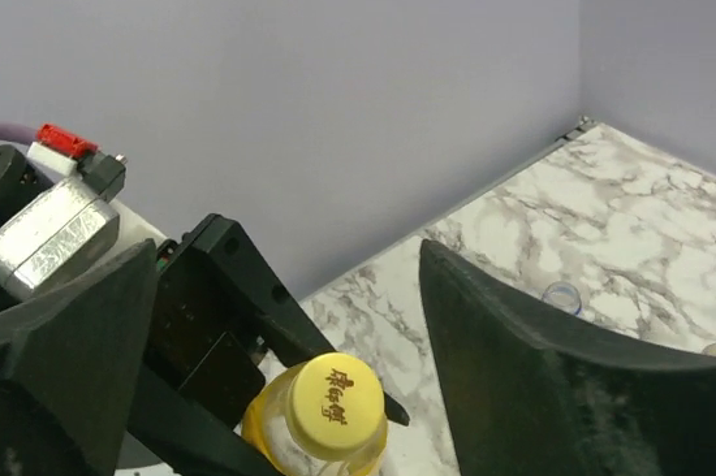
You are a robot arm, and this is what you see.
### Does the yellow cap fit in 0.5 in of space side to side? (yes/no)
No

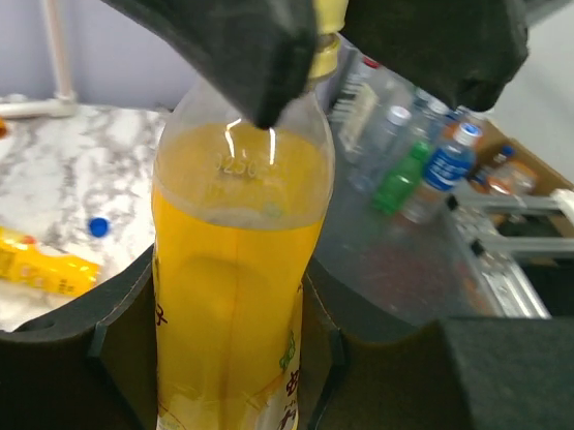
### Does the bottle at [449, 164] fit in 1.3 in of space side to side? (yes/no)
No

